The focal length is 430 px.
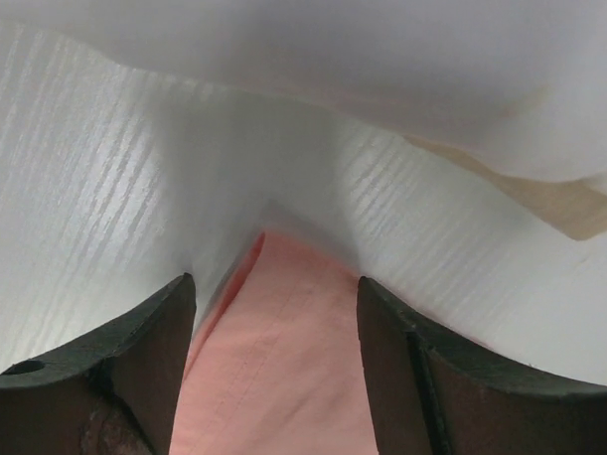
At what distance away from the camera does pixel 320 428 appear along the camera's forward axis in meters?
0.19

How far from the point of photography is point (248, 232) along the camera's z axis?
14.4cm

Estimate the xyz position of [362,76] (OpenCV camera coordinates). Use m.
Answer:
(0.010, -0.026, 0.074)

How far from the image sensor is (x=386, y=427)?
106mm

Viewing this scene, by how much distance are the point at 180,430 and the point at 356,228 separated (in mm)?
115

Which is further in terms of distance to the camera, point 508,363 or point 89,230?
point 89,230

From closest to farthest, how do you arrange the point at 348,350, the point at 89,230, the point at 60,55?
the point at 60,55 → the point at 89,230 → the point at 348,350

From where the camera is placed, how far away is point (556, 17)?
0.07 m

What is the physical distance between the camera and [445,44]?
70 mm

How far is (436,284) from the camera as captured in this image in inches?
6.35

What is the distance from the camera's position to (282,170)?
0.448ft

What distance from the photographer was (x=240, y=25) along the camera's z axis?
70mm

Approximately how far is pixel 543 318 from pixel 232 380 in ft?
0.41

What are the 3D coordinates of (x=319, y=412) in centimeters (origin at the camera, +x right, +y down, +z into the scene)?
(0.7, 7.9, 18.2)

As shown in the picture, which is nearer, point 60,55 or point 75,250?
point 60,55

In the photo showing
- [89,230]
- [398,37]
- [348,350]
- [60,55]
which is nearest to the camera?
[398,37]

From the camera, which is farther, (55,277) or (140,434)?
(55,277)

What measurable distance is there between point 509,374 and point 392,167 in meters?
0.08

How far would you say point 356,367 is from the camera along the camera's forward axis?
173mm

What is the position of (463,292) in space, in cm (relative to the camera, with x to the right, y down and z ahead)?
(6.0, 2.5, 16.4)

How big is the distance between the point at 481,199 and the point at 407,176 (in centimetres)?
2.8

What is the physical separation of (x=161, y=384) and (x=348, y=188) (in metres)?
0.08
